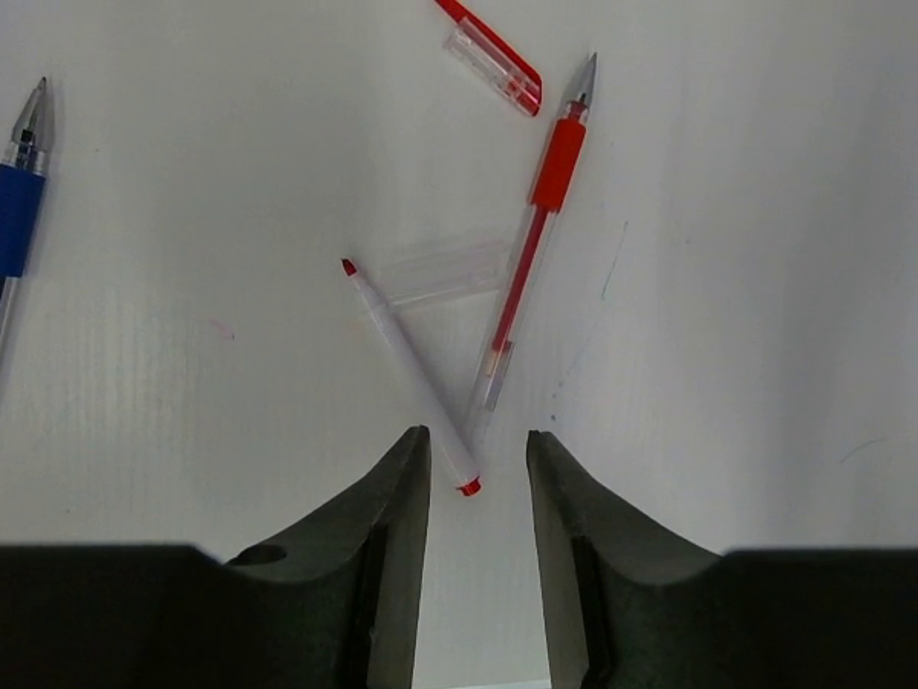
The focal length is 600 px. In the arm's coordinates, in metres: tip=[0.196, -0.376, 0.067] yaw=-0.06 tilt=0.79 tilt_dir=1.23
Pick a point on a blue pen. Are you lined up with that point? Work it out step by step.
Blue pen: pixel (25, 156)
Where the gripper would land if it went straight down: (441, 410)
Offset right in the image ≈ -0.117 m
Offset up in the image ≈ 0.074 m
Image right, in the arm's axes = (cos(yaw), sin(yaw)) = (cos(-0.06), sin(-0.06)) = (0.998, -0.060)
Image up, in the arm's axes = (-sin(yaw), cos(yaw)) = (0.060, 0.998)
Move = offset right × image right + offset up × image up = -0.117 × (0.998, -0.060) + 0.074 × (0.060, 0.998) = (-0.112, 0.081) m
New position = tip + move = (0.196, -0.376) + (-0.112, 0.081) = (0.084, -0.295) m
Length of the move = √((-0.112)² + 0.081²) = 0.138 m
Lined up (within 0.02 m)? 0.138 ≥ 0.02, so no
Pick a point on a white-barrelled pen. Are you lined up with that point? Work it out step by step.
White-barrelled pen: pixel (450, 444)
Where the gripper would land if it went straight down: (441, 410)
Offset right in the image ≈ 0.003 m
Offset up in the image ≈ -0.013 m
Image right, in the arm's axes = (cos(yaw), sin(yaw)) = (cos(-0.06), sin(-0.06)) = (0.998, -0.060)
Image up, in the arm's axes = (-sin(yaw), cos(yaw)) = (0.060, 0.998)
Move = offset right × image right + offset up × image up = 0.003 × (0.998, -0.060) + (-0.013) × (0.060, 0.998) = (0.002, -0.013) m
New position = tip + move = (0.196, -0.376) + (0.002, -0.013) = (0.198, -0.389) m
Length of the move = √(0.002² + (-0.013)²) = 0.013 m
Lined up (within 0.02 m)? 0.013 < 0.02, so yes
